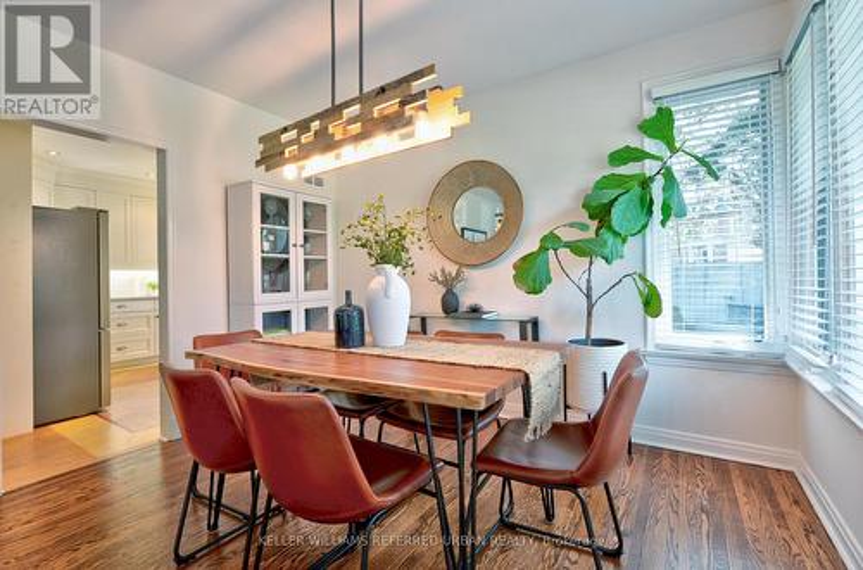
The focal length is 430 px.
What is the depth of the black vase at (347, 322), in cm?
208.2
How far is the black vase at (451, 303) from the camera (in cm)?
354.5
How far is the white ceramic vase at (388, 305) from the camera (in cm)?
206.0
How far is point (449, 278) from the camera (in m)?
3.64
